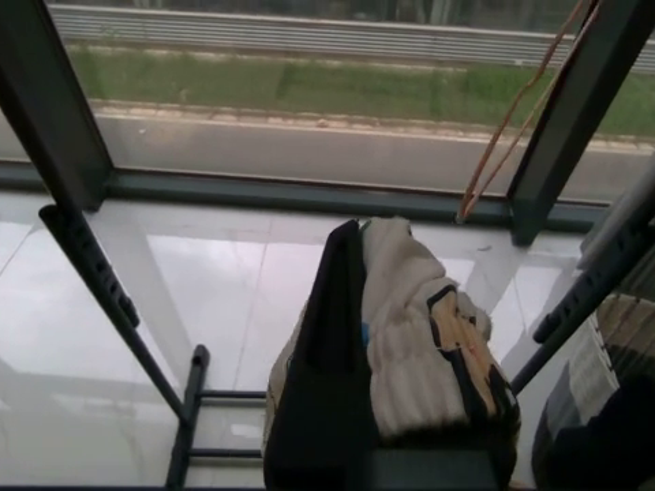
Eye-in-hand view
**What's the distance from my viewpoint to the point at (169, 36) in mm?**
approx. 1183 mm

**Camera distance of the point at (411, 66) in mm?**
approx. 1215 mm

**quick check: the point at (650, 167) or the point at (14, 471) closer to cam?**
the point at (14, 471)

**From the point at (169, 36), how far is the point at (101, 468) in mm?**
approx. 1097 mm

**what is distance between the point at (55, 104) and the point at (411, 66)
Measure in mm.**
approx. 985 mm

